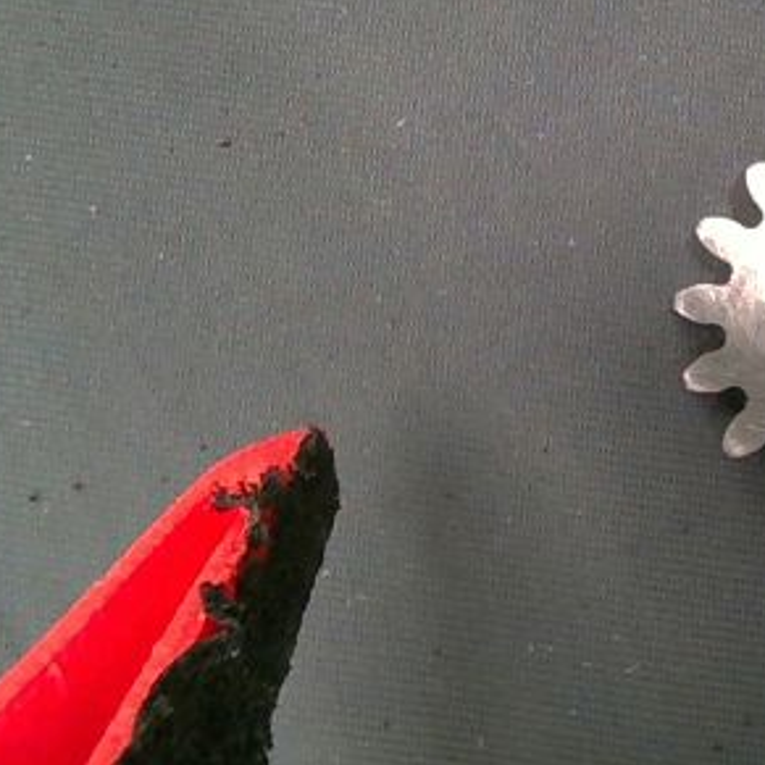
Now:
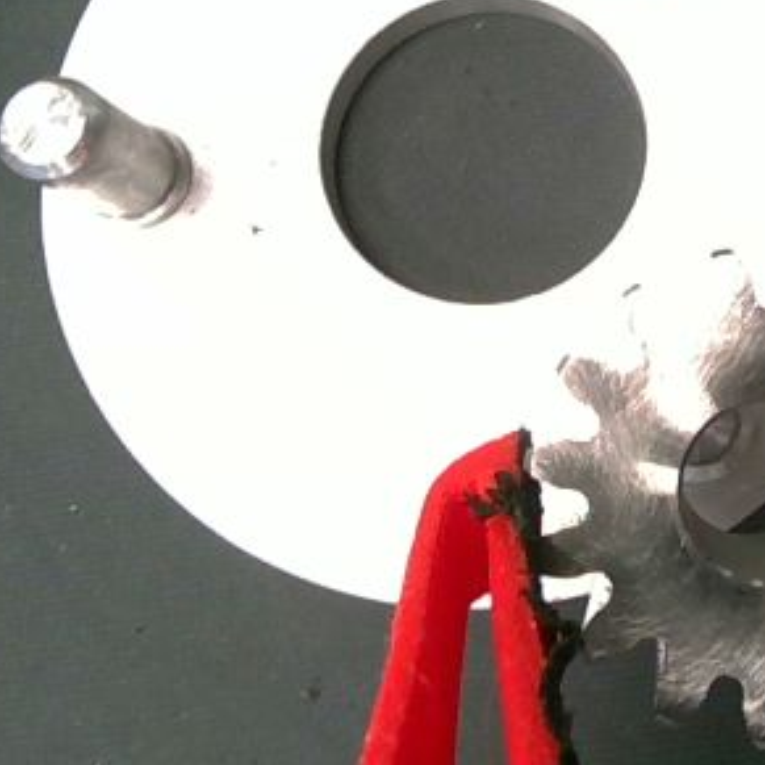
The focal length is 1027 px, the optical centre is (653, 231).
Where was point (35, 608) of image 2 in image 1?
[754, 0]
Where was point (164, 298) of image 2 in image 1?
out of view
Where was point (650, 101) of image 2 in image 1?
out of view
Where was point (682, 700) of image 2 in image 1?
on the gripper
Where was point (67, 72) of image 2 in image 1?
out of view
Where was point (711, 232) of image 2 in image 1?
out of view
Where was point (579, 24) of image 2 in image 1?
out of view
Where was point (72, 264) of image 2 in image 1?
out of view
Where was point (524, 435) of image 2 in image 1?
on the gripper
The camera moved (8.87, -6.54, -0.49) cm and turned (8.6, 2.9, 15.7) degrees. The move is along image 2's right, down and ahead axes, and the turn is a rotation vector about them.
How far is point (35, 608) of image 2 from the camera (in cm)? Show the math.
In image 1: (754, 0)
Lens distortion: too large to triangulate
Depth by eye ≈ 14.4 cm
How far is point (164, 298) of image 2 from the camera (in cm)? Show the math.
In image 1: out of view, so can't triangulate
Depth by eye ≈ 14.7 cm
